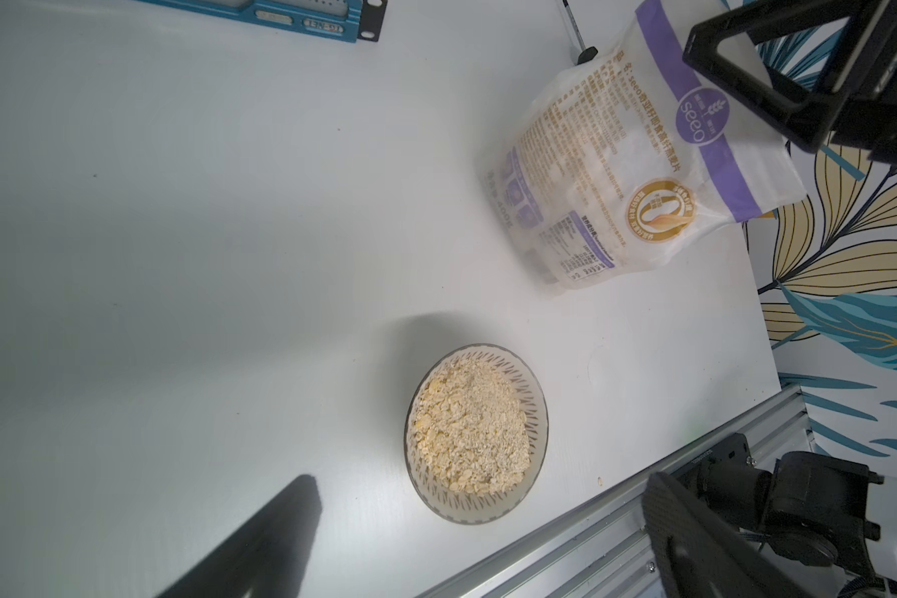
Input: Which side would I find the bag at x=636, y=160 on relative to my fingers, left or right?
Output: Right.
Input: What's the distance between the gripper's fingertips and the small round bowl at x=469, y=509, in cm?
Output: 17 cm.
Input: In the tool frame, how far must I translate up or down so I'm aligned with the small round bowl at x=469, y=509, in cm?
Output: Down 14 cm.
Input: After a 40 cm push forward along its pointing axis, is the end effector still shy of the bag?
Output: No.
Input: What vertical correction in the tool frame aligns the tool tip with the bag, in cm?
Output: Up 6 cm.
